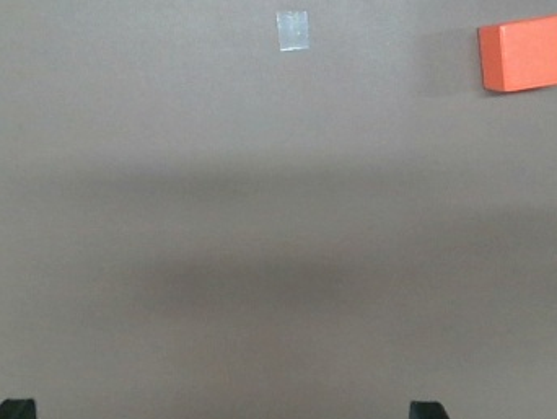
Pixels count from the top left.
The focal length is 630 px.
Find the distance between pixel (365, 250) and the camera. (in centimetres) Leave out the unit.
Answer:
53.5
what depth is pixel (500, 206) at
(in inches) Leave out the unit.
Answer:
20.8
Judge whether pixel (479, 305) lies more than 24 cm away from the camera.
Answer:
Yes
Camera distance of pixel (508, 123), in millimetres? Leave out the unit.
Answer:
513
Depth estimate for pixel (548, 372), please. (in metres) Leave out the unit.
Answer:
0.564
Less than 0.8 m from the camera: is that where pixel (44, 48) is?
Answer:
Yes
